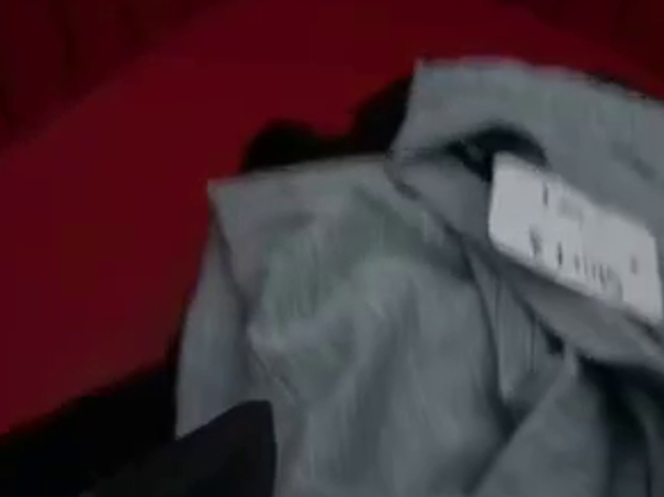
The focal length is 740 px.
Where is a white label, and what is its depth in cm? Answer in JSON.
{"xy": [576, 238], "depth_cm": 18.6}
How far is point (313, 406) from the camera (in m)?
0.156
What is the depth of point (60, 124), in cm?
27.6
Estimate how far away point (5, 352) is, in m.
0.226
